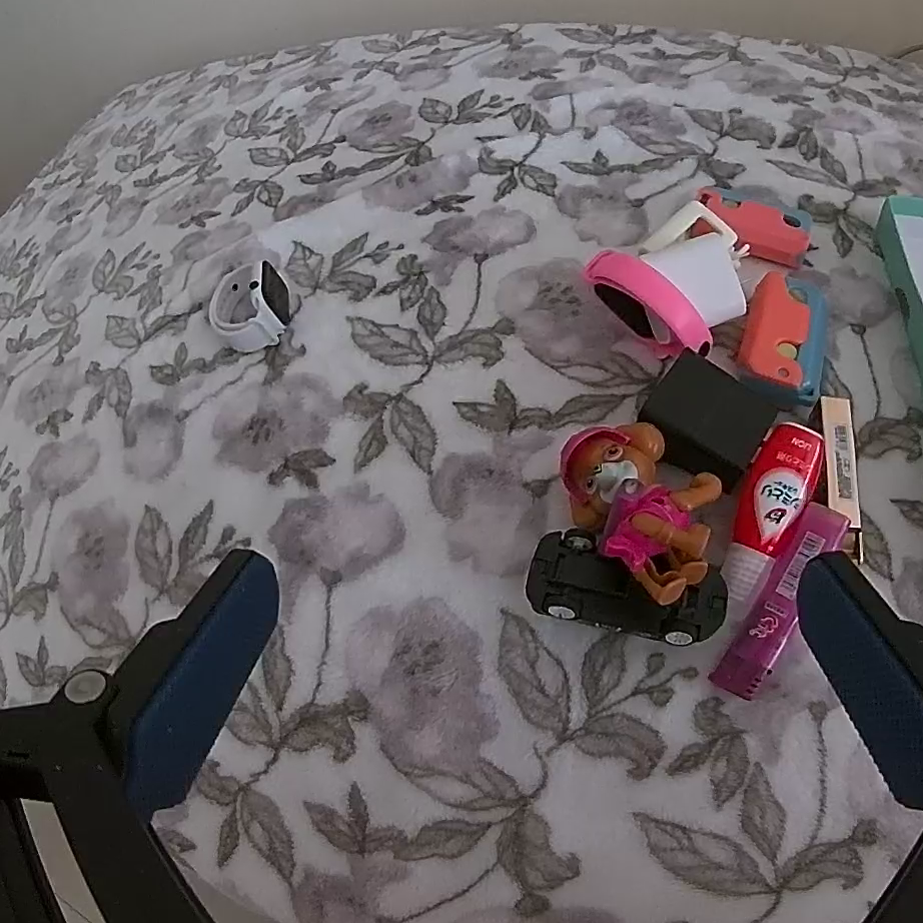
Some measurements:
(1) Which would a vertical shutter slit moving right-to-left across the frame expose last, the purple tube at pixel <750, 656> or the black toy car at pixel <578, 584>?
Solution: The black toy car.
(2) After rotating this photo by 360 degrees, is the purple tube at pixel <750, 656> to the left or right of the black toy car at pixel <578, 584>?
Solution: Right.
